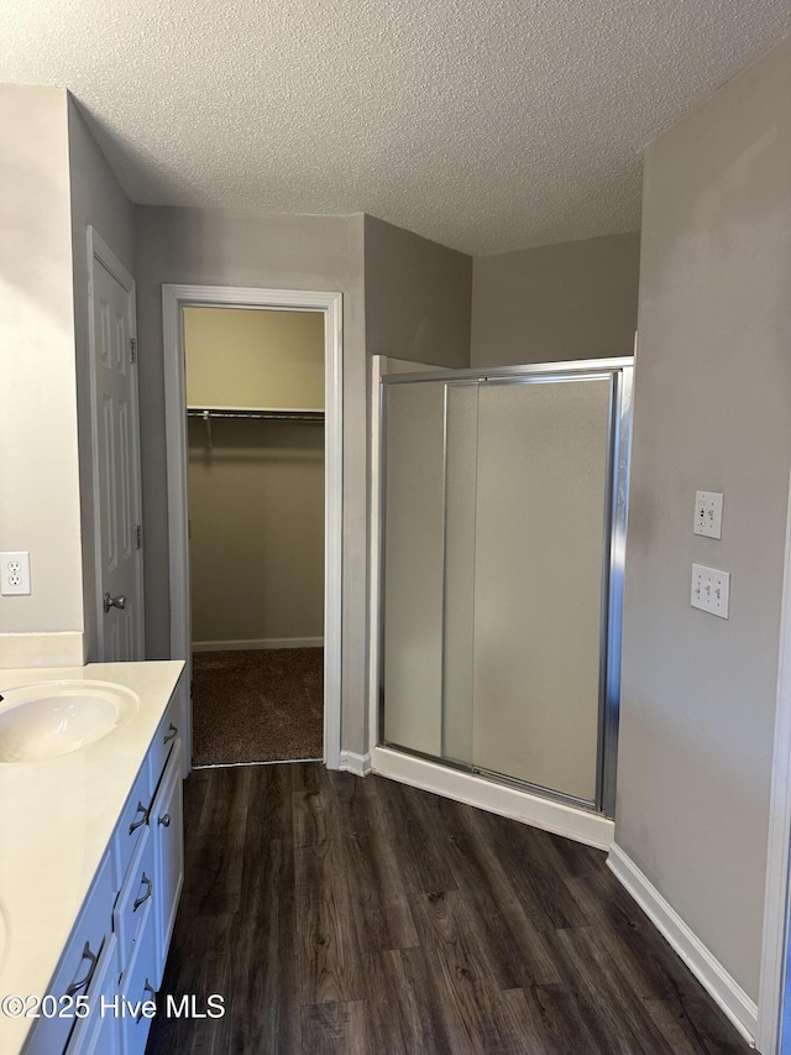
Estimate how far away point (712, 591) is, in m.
1.841
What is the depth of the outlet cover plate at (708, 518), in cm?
185.1
